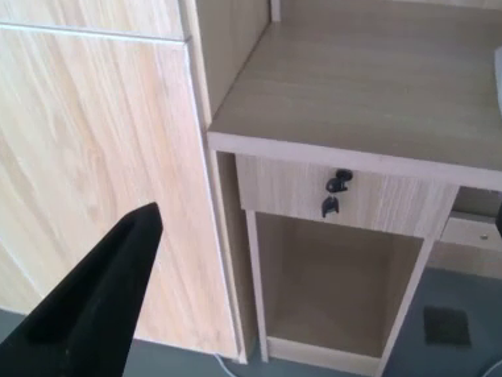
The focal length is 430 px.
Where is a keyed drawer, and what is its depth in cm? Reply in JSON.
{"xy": [390, 204], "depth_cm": 57.4}
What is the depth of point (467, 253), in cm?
114.1
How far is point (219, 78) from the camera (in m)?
0.539
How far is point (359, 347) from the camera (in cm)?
96.9
